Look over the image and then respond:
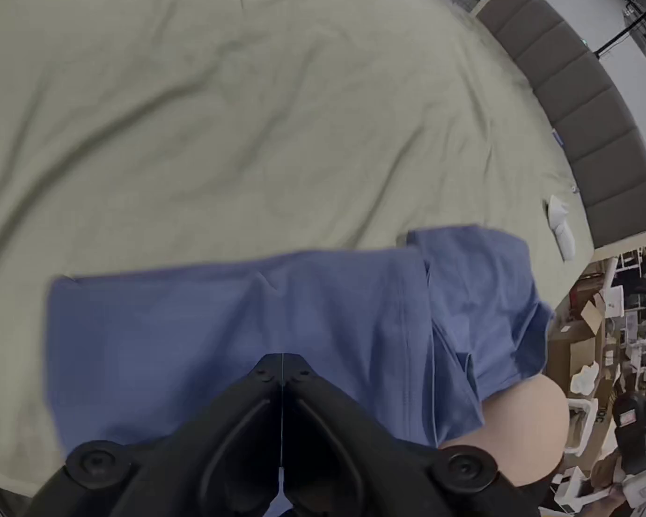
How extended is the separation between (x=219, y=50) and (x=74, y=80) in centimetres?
13.9

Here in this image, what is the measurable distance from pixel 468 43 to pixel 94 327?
0.904m

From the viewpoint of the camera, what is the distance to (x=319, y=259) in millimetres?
169

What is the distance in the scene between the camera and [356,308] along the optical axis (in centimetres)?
15.8

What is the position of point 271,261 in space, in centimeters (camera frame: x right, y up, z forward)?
(-3.2, -0.2, 16.3)

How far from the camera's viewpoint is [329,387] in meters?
0.087

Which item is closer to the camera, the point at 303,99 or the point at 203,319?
the point at 203,319

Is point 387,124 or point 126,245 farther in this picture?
point 387,124

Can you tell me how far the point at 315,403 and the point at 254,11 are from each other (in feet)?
1.222

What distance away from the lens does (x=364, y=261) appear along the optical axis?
0.175 m

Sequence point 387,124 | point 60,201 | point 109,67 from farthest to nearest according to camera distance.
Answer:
point 387,124, point 109,67, point 60,201

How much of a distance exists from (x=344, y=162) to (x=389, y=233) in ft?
0.218

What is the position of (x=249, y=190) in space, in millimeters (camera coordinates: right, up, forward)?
(-48, 45, 167)

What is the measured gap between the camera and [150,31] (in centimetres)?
15.8

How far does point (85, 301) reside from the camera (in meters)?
0.109

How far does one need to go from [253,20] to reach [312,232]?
0.842 ft

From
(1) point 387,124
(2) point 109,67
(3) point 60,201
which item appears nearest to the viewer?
(3) point 60,201

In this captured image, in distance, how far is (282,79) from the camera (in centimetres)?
20.1

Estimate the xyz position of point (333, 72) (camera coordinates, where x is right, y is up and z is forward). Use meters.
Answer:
(0.017, 0.190, 0.230)

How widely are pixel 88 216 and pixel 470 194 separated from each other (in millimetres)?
354

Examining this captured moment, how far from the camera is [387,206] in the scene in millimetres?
213

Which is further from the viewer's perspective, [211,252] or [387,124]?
[387,124]

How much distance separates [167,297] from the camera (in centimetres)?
12.8
